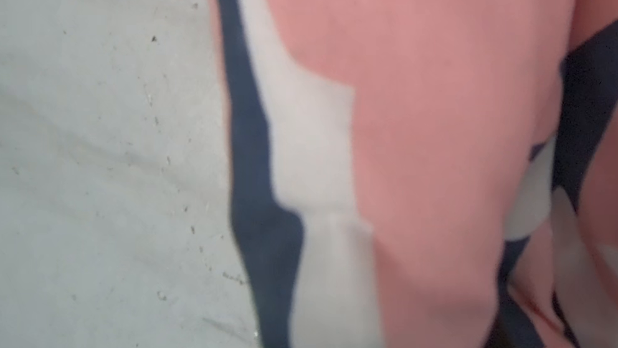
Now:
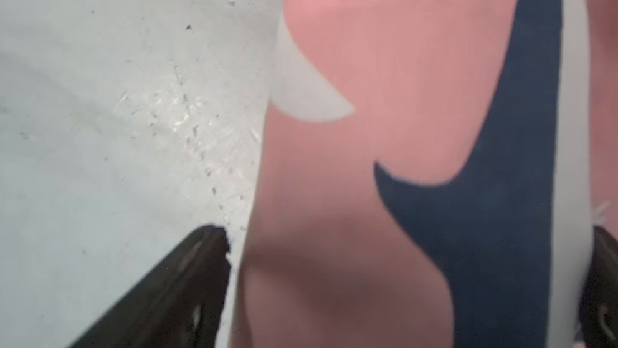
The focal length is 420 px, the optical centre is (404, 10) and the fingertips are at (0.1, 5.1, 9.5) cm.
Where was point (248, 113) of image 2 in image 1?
[220, 134]
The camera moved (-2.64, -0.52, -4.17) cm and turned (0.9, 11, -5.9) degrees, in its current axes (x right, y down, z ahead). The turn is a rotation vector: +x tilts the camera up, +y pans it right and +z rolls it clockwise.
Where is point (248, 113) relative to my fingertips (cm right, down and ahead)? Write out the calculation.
Same point in image 1: (220, 134)
Lens distortion: small
With the camera's turn undone = (220, 134) rotated by (-0.9, -11, 5.9) degrees = (98, 130)
Parallax in x = 98 − 248 = -150 px
Pixels from centre = 98 − 404 = -306 px
Depth = (focal length × move right − pixels from centre × move ahead) ÷ parallax = (420 × (-2.64) − (-306) × (-4.17)) ÷ (-150) = (-1108.8 − 1276.02) ÷ (-150) = -2384.82 ÷ (-150) = 15.9 cm
Right of the camera ≈ -5.9 cm
Down from the camera ≈ 3.6 cm
From the fingertips = (right, down, depth) − fingertips = (-5.9, 3.6, 15.9) − (0.1, 5.1, 9.5) = (-6.0, -1.5, 6.4) cm
Between the fingers? no
